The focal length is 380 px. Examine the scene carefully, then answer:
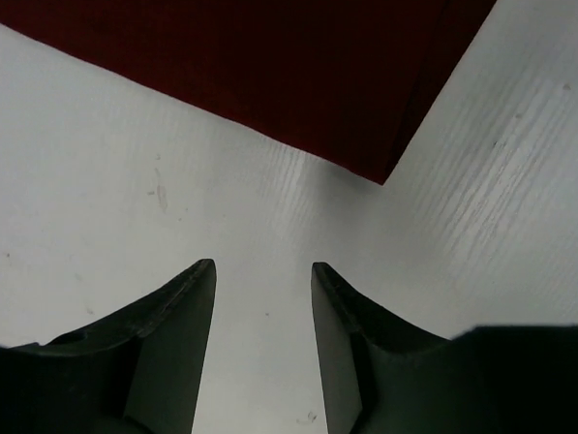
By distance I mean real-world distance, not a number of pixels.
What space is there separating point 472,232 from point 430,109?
0.068 m

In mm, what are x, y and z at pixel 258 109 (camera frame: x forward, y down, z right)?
(206, -58, -16)

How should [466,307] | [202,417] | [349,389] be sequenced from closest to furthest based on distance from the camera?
1. [349,389]
2. [466,307]
3. [202,417]

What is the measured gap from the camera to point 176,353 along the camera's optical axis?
0.315 feet

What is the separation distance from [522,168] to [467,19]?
74mm

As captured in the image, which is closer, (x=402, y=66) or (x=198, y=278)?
(x=198, y=278)

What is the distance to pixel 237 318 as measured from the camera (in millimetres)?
258

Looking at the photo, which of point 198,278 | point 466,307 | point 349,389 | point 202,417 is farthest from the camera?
point 202,417

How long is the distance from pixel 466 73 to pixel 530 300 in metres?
0.123

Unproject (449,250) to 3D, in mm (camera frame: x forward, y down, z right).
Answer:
(206, 18, 87)

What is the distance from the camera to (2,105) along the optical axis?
0.258 m

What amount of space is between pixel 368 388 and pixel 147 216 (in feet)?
0.730

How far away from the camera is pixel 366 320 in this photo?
86mm

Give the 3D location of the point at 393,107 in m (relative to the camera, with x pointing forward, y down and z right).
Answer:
(0.187, -0.054, 0.051)

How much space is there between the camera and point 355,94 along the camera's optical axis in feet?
0.625

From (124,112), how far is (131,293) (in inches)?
5.15

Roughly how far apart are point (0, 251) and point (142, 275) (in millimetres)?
140

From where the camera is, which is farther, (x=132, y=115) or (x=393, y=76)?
(x=132, y=115)

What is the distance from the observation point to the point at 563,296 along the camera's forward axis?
19.7 centimetres

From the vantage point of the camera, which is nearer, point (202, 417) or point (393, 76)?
point (393, 76)

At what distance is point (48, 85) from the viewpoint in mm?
243

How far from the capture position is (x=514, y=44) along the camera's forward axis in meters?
0.171

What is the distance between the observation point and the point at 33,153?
0.864 ft
